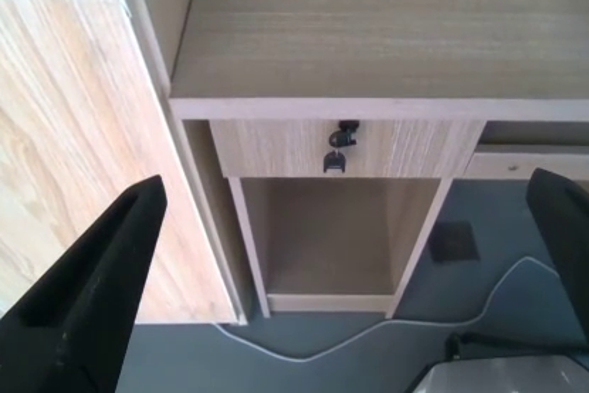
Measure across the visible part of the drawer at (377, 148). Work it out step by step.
Real size ≈ 28.4 cm
Endpoints: (217, 148), (473, 148)
Size in the image = 473 - 217 = 256 px
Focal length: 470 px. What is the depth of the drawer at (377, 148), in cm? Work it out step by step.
Depth = focal length · real size / size in the image = 470 · 28.4 / 256 = 52.1 cm
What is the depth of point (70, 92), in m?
0.434
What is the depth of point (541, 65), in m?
0.463
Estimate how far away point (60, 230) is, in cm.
64.6
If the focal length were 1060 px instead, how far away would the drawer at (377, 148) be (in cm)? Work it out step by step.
Depth = focal length · real size / size in the image = 1060 · 28.4 / 256 = 117.6 cm
